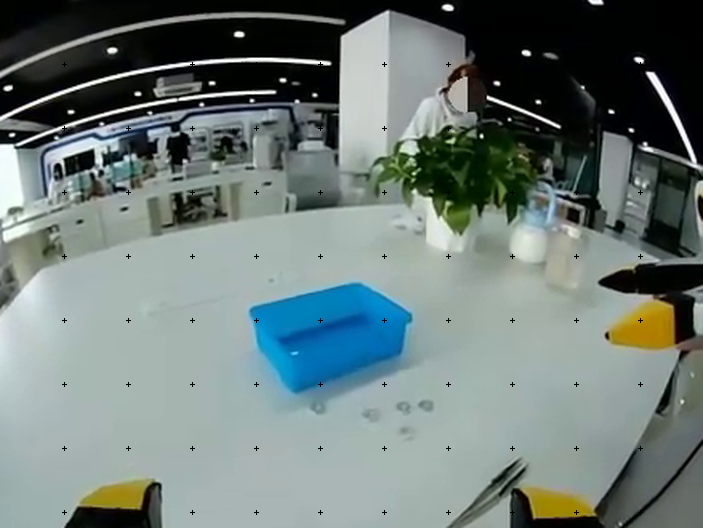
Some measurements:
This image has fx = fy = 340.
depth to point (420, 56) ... 261.2 cm
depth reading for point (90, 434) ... 24.8 cm
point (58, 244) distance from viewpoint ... 172.8 cm
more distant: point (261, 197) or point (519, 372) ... Point (261, 197)
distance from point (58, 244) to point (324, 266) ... 227.1 cm
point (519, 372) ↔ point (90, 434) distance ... 51.7 cm
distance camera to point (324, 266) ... 66.6 cm
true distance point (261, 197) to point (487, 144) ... 208.0 cm
